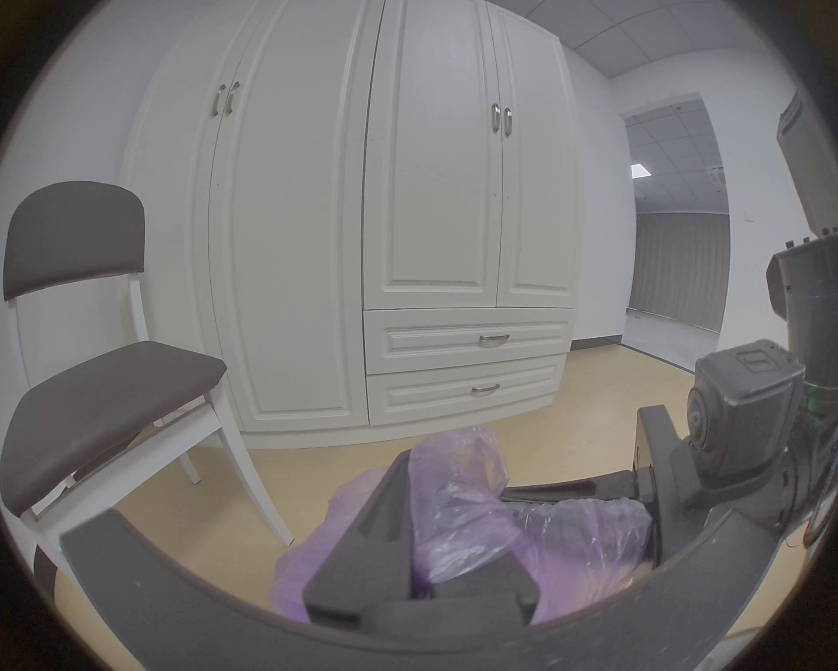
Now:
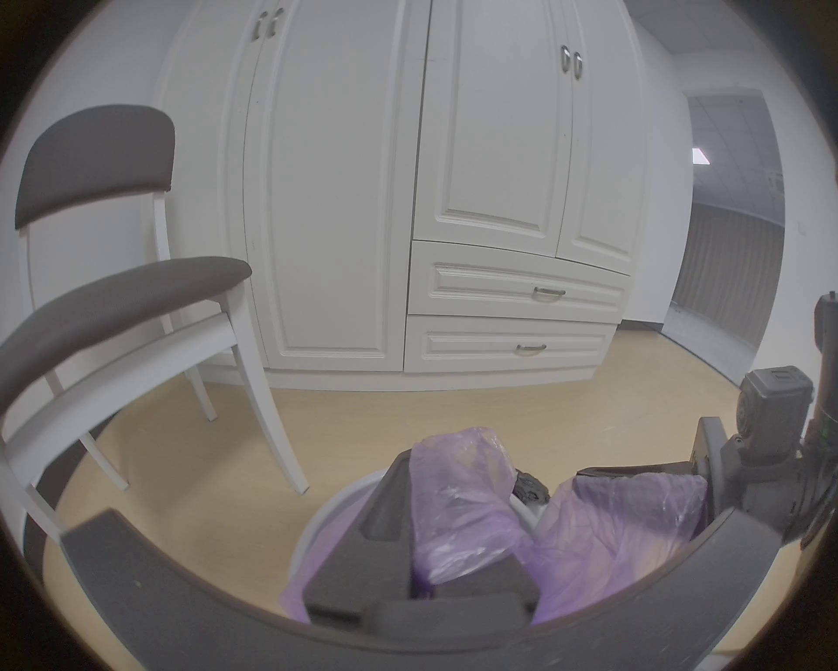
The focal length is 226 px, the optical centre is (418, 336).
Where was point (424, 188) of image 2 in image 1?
[370, 263]
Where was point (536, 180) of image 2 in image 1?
[470, 242]
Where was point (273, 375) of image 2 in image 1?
[248, 437]
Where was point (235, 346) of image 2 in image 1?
[219, 429]
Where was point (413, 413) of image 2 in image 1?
[382, 463]
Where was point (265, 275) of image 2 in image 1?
[235, 349]
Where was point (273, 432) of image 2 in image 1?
[257, 494]
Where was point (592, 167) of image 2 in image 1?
[523, 219]
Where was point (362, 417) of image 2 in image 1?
[335, 471]
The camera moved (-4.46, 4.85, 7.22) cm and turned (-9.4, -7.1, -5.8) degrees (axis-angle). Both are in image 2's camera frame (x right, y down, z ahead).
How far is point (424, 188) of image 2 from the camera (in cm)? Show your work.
Match in image 1: (370, 263)
Lens distortion: too large to triangulate
Estimated depth: about 44.3 cm
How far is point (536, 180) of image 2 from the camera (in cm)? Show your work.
Match in image 1: (470, 242)
Lens distortion: too large to triangulate
Estimated depth: about 45.3 cm
